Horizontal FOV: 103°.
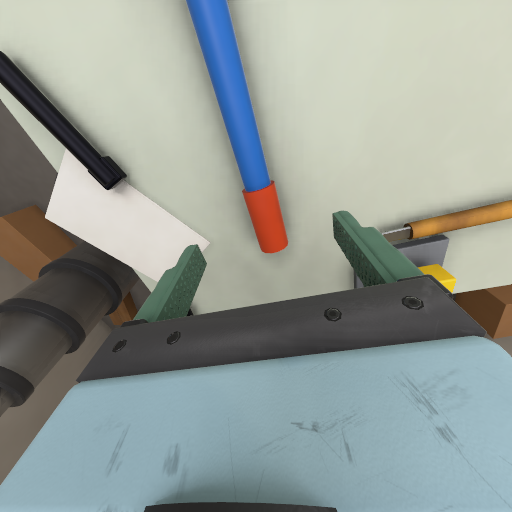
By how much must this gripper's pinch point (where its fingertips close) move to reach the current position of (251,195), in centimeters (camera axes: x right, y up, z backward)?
(-1.0, 3.6, -0.5)

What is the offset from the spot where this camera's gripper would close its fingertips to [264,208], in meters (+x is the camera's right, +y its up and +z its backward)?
(0.001, 0.026, -0.009)

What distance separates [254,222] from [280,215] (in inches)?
0.91

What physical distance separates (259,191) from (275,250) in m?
0.055

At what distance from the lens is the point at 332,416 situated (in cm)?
3.8

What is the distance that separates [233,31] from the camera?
115 mm

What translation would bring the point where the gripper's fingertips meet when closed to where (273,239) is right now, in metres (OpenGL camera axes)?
(0.009, 0.003, -0.024)

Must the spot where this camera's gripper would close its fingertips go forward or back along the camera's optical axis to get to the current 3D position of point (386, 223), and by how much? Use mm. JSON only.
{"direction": "forward", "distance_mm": 42}

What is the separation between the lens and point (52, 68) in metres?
0.139

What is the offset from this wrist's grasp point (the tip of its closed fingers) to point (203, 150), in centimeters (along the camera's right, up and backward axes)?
(-4.9, 7.5, -1.2)

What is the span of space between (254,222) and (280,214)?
0.077 ft

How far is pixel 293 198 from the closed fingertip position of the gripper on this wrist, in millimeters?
59

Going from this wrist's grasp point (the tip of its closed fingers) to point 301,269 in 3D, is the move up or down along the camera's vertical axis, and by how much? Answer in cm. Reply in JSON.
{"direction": "down", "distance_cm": 2.7}

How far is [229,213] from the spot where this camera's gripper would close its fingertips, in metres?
0.060

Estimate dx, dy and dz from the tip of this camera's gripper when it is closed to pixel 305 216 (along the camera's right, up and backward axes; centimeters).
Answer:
(4.1, 2.6, -4.1)

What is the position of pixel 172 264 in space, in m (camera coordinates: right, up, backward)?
(-0.095, -0.010, -0.228)

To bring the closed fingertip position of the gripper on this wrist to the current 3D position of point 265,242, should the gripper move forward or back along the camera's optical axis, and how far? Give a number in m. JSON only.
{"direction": "forward", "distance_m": 0.028}

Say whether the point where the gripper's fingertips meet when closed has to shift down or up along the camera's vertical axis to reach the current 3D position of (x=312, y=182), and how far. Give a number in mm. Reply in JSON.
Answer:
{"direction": "up", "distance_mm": 53}

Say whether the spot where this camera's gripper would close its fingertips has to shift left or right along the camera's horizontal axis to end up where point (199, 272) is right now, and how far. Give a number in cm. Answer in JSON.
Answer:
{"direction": "left", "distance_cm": 4.8}

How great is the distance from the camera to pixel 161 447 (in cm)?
4.1
